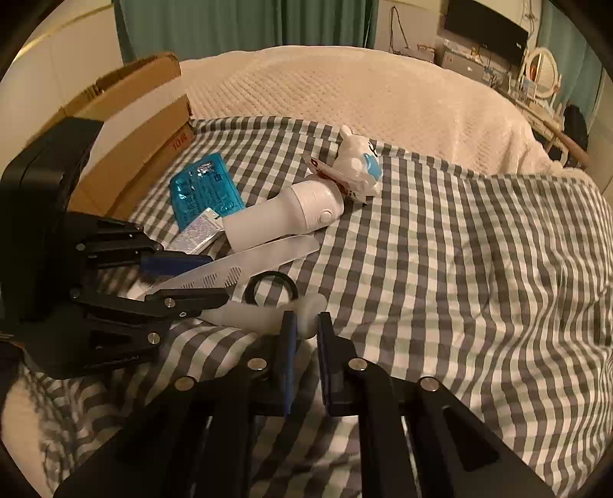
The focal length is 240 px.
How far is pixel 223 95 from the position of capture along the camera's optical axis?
0.996 ft

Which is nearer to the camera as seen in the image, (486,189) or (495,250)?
(495,250)

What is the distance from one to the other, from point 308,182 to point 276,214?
37 millimetres

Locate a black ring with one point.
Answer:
(271,287)

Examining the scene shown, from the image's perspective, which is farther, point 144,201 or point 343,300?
point 144,201

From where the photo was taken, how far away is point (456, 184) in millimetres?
217

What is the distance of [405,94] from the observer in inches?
10.88

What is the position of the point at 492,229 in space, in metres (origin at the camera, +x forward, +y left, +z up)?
(0.169, -0.175, 0.027)

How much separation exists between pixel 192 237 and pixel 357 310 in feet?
0.456

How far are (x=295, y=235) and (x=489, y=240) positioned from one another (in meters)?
0.174

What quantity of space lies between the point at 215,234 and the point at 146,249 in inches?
2.34

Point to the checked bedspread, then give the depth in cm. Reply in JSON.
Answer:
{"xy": [460, 268], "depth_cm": 16.8}

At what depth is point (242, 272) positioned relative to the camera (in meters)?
0.168

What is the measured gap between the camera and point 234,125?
0.901 ft

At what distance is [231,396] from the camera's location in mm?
62

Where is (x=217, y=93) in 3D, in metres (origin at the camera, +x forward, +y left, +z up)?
(0.307, 0.149, 0.277)

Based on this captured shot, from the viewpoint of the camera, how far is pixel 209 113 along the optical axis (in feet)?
0.968

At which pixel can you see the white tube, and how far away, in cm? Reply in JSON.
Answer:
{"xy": [264, 316], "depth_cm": 13.8}

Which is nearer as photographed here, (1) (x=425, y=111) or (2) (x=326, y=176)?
(2) (x=326, y=176)

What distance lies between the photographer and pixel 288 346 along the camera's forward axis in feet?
0.300
